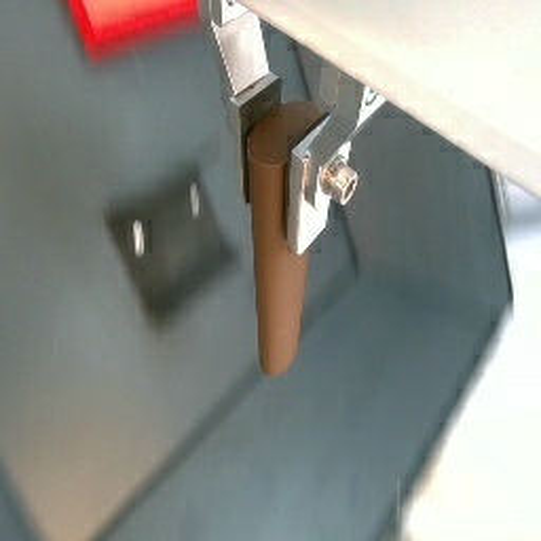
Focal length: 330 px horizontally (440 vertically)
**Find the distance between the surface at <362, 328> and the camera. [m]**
Estimated at 0.499 meters.

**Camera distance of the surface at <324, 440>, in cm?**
41.7 centimeters from the camera.

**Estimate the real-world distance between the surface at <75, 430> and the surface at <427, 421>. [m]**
Best guess: 0.430 meters.

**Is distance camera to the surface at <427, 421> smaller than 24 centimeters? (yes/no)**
No.

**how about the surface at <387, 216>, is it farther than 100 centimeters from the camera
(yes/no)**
No.

